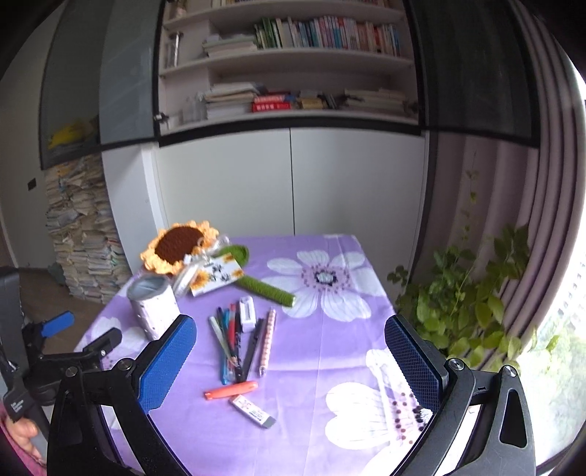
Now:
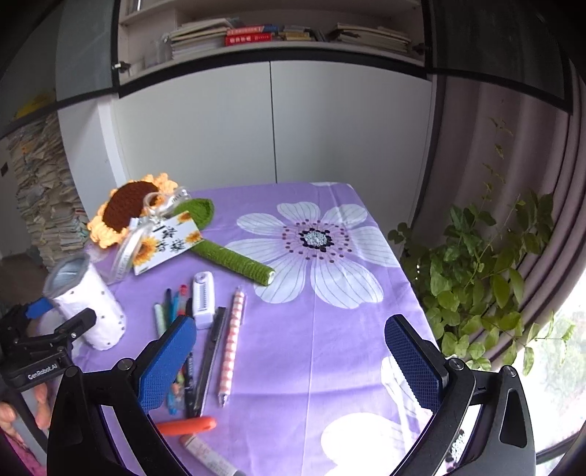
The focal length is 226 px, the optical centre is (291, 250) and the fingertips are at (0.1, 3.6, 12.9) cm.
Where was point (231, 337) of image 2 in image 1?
[268, 335]
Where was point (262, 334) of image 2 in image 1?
[287, 335]
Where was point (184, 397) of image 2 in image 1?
[235, 371]
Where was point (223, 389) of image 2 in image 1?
[263, 365]
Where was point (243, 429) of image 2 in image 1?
[274, 391]
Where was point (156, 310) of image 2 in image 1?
[212, 320]
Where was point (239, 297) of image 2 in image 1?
[272, 313]
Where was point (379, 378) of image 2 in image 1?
[365, 362]
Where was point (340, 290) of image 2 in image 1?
[341, 310]
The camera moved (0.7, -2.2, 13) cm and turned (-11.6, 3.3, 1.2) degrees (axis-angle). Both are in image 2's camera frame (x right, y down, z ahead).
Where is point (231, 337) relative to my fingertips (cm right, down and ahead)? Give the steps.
Same point in image 1: (268, 335)
Lens distortion: small
Corrected for the turn = (268, 335) rotated by (11.6, -3.3, -1.2) degrees = (258, 287)
Shift in y = 287 - 337 = -50 px
Pixels from centre = 287 - 250 = 37 px
Depth = (focal length · move down - pixels from centre · move ahead) / shift = (226 · (-2.2) - 37 · 13) / (-50) = (-497.2 - 481) / (-50) = -978.2 / (-50) = 19.6 cm
Right of the camera ≈ -5.6 cm
Down from the camera ≈ 8.1 cm
Offset = (right, down, depth) - fingertips = (-5.6, 8.1, 19.6) - (0.1, 3.6, 12.9) = (-5.7, 4.5, 6.7) cm
Between the fingers? no
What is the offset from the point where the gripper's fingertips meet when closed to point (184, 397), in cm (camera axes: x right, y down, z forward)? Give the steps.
Same point in image 1: (235, 371)
Lens distortion: too large to triangulate
Estimated depth ≈ 15.0 cm
Right of the camera ≈ -9.2 cm
Down from the camera ≈ 12.8 cm
Offset = (right, down, depth) - fingertips = (-9.2, 12.8, 15.0) - (0.1, 3.6, 12.9) = (-9.3, 9.2, 2.1) cm
Between the fingers? no
